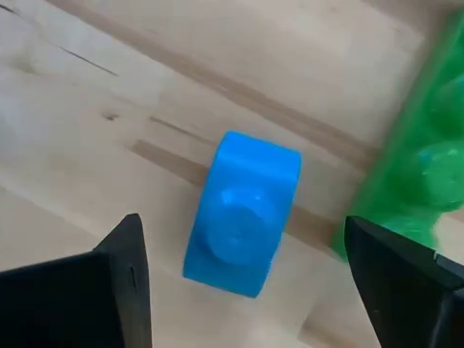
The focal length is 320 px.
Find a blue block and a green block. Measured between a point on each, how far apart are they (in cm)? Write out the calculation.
Blue block: pixel (246, 198), depth ≈ 10.5 cm
Green block: pixel (461, 105), depth ≈ 11.5 cm
Difference across the image ≈ 8.5 cm
Depth difference = 11.5 - 10.5 = 1.0 cm
Total distance = √(difference across the image² + depth difference²) = √(8.5² + 1.0²) = 8.6 cm
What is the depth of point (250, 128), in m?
0.148
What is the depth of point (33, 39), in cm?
14.6
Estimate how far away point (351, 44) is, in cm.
14.8
